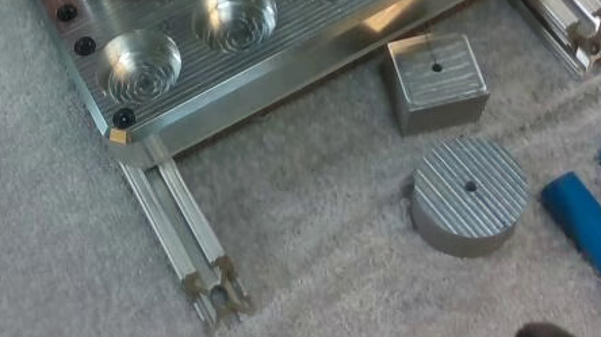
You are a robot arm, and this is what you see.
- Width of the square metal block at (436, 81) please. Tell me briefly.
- I'd put it at 0.044 m.
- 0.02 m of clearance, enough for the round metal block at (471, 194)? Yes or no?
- no
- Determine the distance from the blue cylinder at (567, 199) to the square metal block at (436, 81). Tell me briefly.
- Best guess: 0.080 m.
